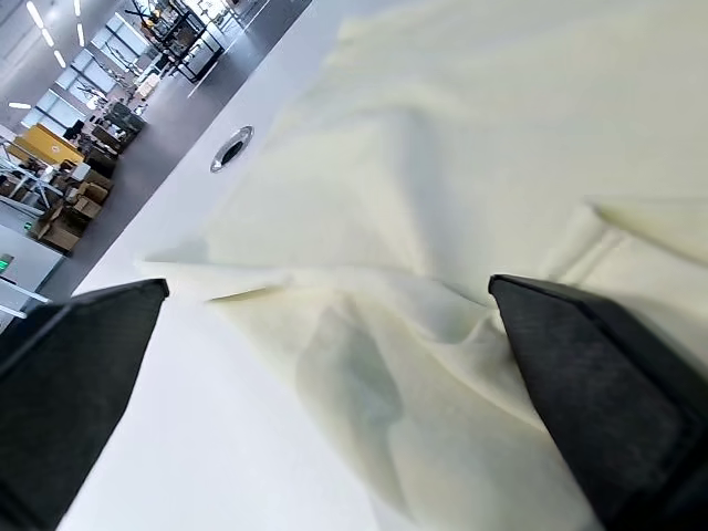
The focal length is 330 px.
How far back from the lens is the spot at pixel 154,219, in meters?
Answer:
I'd estimate 0.449 m.
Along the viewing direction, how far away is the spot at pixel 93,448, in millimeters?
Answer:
Close to 68 mm.
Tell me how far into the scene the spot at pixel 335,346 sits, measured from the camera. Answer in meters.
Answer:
Somewhere near 0.135 m.
